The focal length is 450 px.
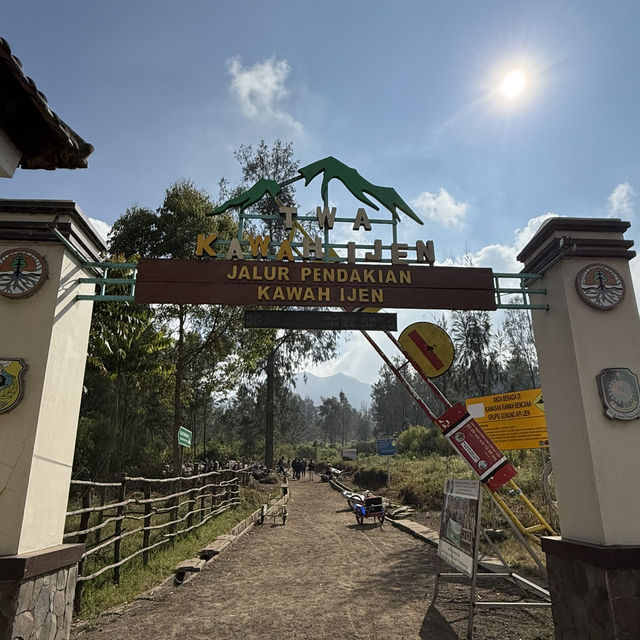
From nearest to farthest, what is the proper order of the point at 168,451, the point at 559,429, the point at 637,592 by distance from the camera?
the point at 637,592 < the point at 559,429 < the point at 168,451

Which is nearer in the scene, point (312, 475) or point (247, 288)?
point (247, 288)

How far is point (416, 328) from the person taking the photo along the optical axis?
20.1 ft

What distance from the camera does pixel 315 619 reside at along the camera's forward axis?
5695mm

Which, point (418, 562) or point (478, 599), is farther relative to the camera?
point (418, 562)

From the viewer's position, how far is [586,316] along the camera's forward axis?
5.05m

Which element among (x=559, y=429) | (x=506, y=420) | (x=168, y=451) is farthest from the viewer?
(x=168, y=451)

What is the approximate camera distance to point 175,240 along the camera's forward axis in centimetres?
1488

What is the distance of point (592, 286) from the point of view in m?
5.13

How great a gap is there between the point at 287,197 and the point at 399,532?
16.2m

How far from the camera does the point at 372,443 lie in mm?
65250

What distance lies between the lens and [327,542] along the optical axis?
1084 cm

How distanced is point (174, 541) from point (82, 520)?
14.5 feet

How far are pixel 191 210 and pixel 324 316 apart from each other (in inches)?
449

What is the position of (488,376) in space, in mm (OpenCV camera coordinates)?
(15838, 5311, 42688)

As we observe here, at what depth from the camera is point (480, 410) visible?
11438 mm

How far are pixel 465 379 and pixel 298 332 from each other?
22.1m

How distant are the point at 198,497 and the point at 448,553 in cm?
764

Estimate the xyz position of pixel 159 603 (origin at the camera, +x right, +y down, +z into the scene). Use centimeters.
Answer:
(-224, 396, 635)

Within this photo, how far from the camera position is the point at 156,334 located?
1236cm

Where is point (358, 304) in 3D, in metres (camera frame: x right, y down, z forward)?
(0.45, -0.18, 5.27)

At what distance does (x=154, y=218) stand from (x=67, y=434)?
12154 millimetres

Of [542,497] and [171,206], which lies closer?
[542,497]
